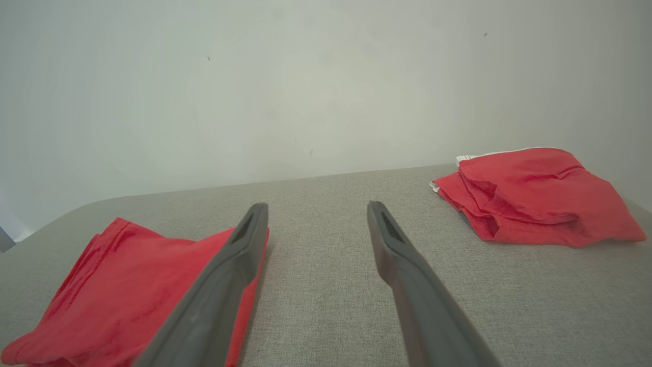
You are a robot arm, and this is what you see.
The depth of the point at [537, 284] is 21 centimeters.
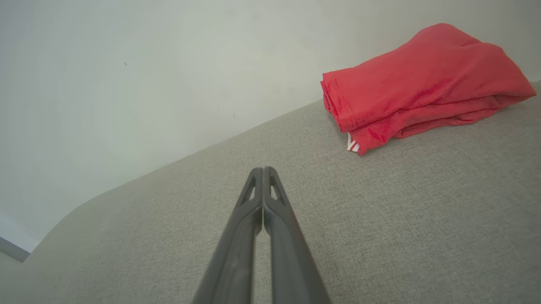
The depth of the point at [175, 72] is 55 centimeters.
